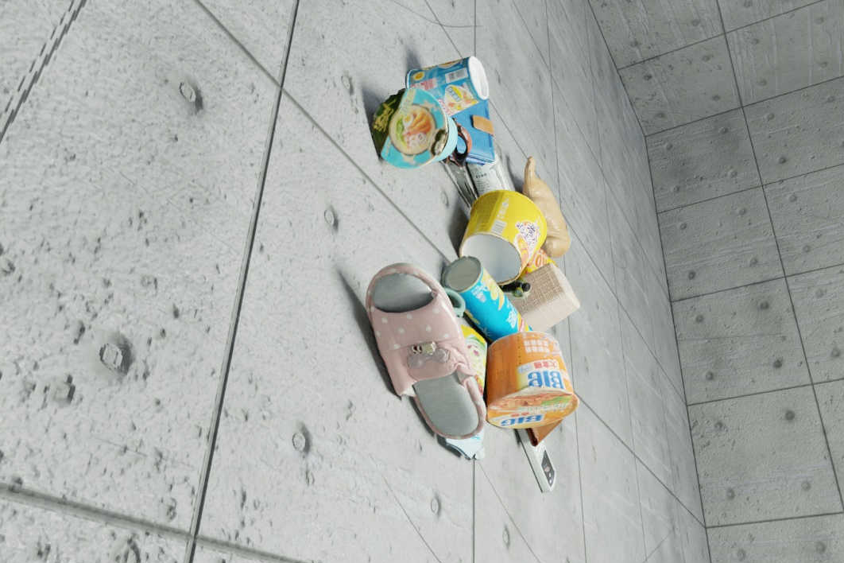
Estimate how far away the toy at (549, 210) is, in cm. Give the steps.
Edge pixels: (527, 160), (562, 256)
Actual size across the line of sight ≈ 22.2 cm
Apparent size = sqrt((562 - 527)^2 + (256 - 160)^2) = 102 px
Focal length ≈ 730 px
Depth = focal length * actual size / apparent size = 730 * 22.2 / 102 = 158.9 cm
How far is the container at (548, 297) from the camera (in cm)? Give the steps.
Edge pixels: (519, 313), (568, 280)
Actual size across the line of sight ≈ 10.8 cm
Apparent size = sqrt((568 - 519)^2 + (313 - 280)^2) = 59 px
Depth = focal length * actual size / apparent size = 730 * 10.8 / 59 = 133.6 cm
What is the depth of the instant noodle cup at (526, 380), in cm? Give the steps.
Edge pixels: (532, 331), (532, 428)
Actual size across the line of sight ≈ 15.5 cm
Apparent size = 428 - 331 = 97 px
Depth = focal length * actual size / apparent size = 730 * 15.5 / 97 = 116.6 cm
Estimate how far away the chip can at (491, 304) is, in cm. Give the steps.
Edge pixels: (453, 260), (510, 334)
Actual size across the line of sight ≈ 15.1 cm
Apparent size = sqrt((510 - 453)^2 + (334 - 260)^2) = 93 px
Depth = focal length * actual size / apparent size = 730 * 15.1 / 93 = 118.5 cm
